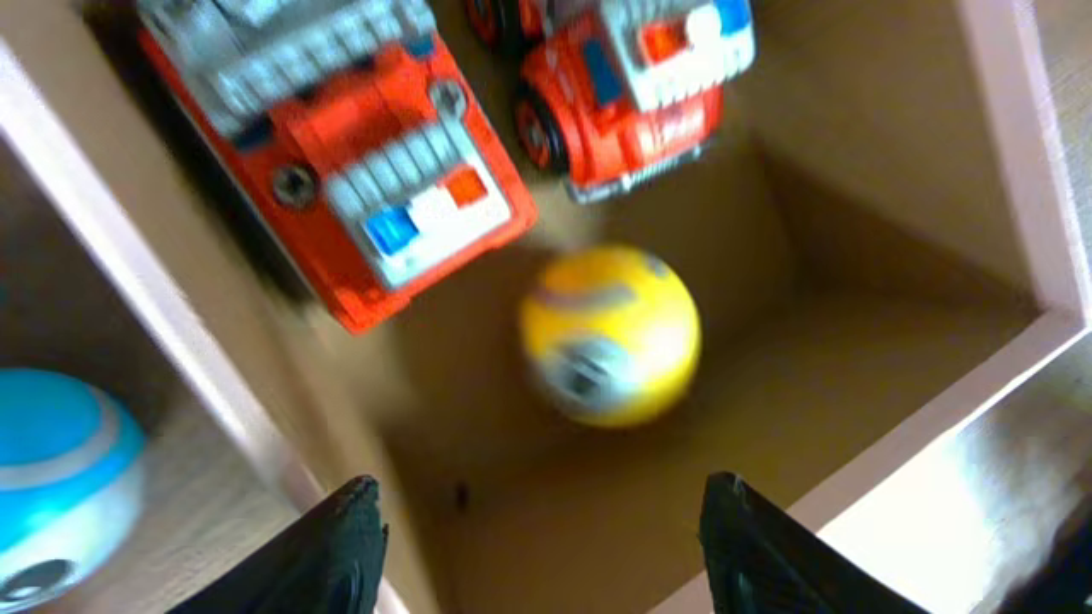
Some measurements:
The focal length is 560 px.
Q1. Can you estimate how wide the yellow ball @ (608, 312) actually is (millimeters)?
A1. 55

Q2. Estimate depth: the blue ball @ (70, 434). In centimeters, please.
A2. 13.7

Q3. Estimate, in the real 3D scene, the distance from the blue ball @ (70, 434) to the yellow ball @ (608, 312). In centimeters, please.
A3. 14.4

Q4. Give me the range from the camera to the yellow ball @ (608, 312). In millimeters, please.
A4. 168

